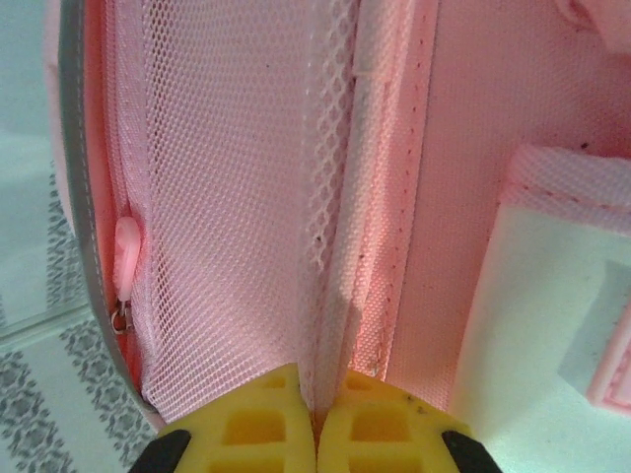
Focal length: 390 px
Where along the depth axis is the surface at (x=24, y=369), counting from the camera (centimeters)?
71 cm
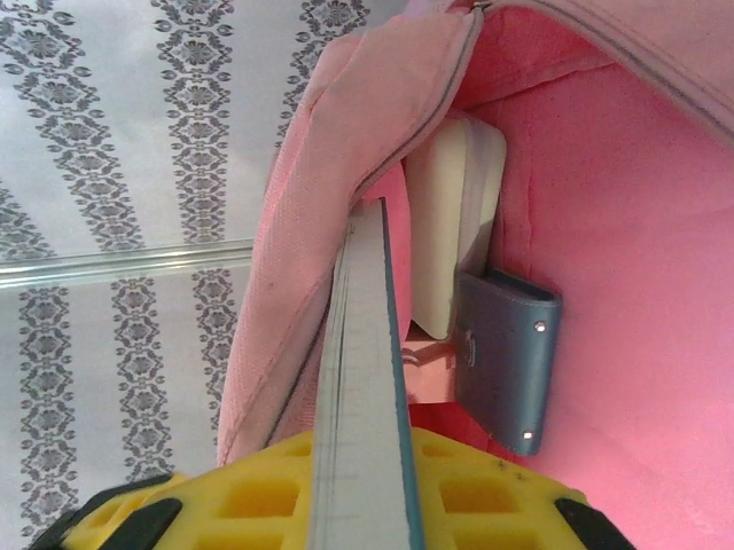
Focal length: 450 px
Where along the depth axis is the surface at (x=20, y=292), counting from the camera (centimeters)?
74 cm
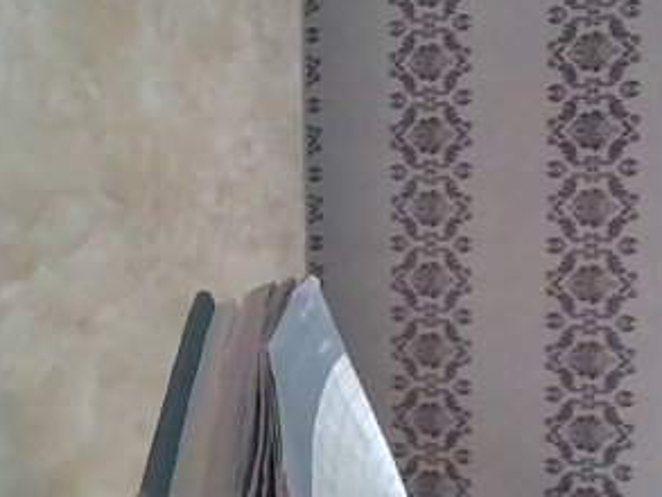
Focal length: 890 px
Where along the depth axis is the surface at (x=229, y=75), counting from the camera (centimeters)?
59 cm
